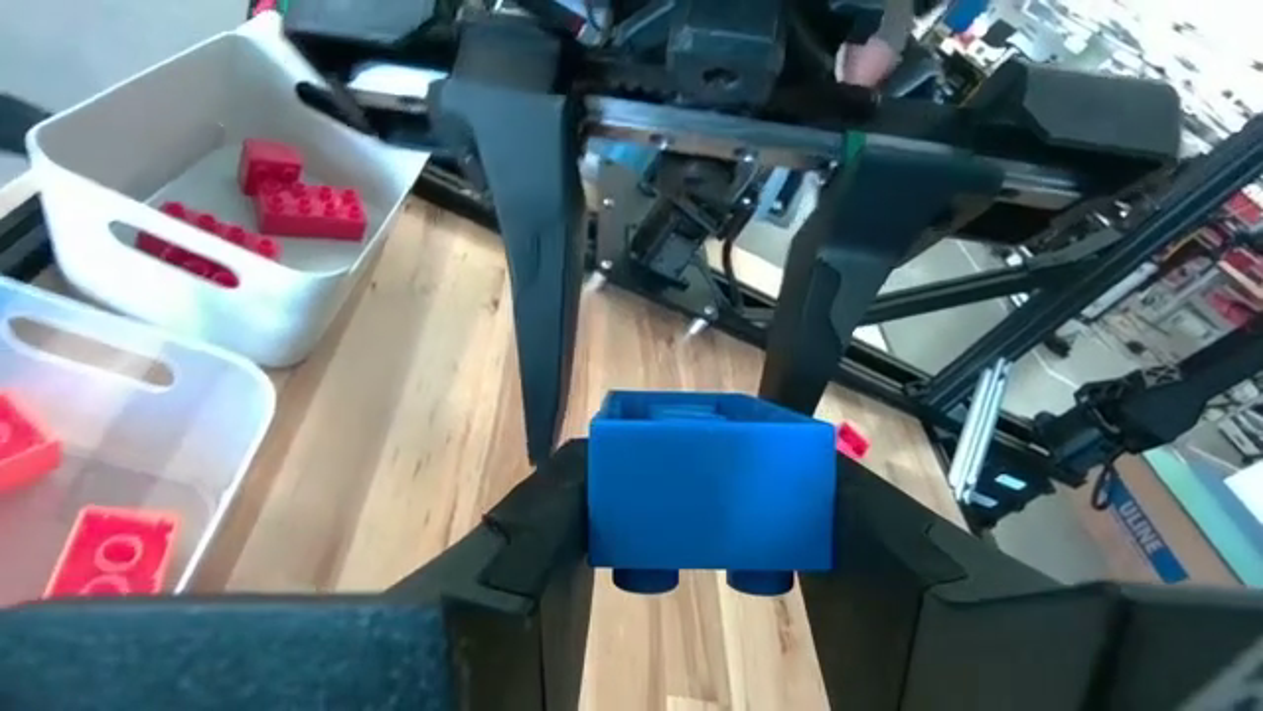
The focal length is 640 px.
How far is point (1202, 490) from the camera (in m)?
2.32
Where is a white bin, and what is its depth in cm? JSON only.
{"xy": [133, 151], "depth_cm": 34.7}
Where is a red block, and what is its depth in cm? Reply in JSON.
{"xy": [121, 544], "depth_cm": 24.2}
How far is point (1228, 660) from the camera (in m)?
0.04
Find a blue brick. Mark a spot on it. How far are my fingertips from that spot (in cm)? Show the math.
Where the fingertips would meet: at (694, 473), depth ≈ 11.0 cm
Blue brick: at (713, 465), depth ≈ 8.7 cm
Ahead = object depth - fingertip depth = 8.7 - 11.0 = -2.3 cm
Right of the fingertips ≈ 0.0 cm
Down from the fingertips ≈ -0.5 cm
Straight-line distance = √(ahead² + right² + down²) = √((-2.3)² + 0.0² + (-0.5)²) = 2.4 cm
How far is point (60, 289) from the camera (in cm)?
31.8
